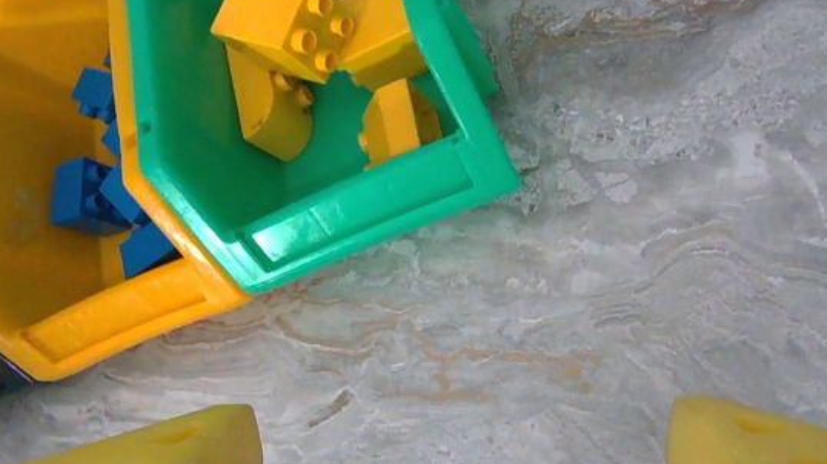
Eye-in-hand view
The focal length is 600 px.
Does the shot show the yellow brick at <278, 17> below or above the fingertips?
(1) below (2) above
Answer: 2
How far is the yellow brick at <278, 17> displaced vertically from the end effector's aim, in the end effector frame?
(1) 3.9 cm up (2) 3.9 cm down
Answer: 1
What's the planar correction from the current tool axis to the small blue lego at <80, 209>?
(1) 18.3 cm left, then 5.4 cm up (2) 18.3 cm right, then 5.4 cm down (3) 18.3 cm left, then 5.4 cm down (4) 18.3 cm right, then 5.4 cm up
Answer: 3
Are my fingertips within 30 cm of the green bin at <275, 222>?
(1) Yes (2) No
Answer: 1
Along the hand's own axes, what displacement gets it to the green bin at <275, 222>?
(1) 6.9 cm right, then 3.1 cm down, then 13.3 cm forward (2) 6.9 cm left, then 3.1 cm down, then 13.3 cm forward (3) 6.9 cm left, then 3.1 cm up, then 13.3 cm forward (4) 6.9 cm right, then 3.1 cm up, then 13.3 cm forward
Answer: 2
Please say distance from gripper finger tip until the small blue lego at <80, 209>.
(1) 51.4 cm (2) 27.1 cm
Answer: 2
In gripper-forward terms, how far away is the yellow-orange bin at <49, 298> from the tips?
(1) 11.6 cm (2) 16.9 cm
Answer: 2
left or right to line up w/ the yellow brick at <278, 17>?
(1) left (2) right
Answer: 1
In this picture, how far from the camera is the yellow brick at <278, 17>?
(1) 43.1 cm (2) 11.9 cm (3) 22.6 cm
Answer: 3
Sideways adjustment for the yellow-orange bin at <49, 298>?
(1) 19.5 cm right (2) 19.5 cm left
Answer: 2
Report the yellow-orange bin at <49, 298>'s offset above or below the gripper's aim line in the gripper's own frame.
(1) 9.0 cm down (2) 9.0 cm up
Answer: 1
